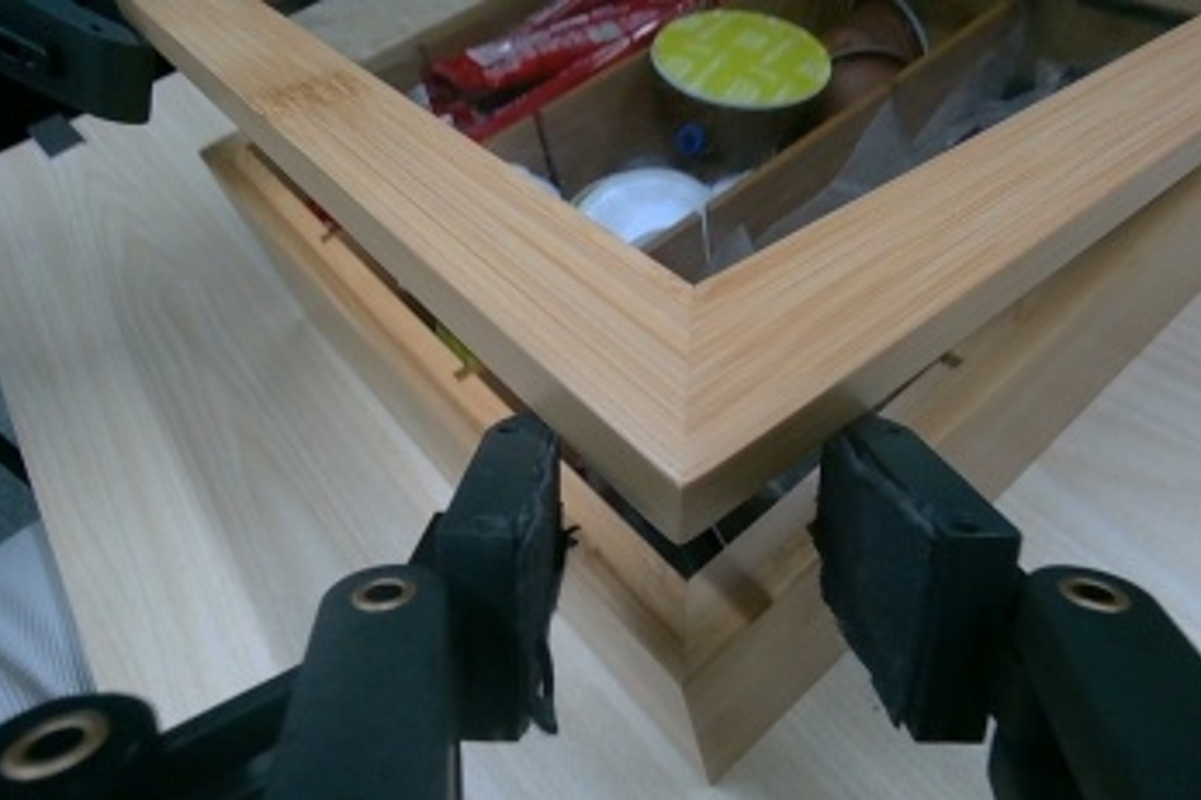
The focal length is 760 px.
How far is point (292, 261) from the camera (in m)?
0.21
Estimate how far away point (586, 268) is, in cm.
9.8
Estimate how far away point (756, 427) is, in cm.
8.0
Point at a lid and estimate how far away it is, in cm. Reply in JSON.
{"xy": [735, 60], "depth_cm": 21.8}
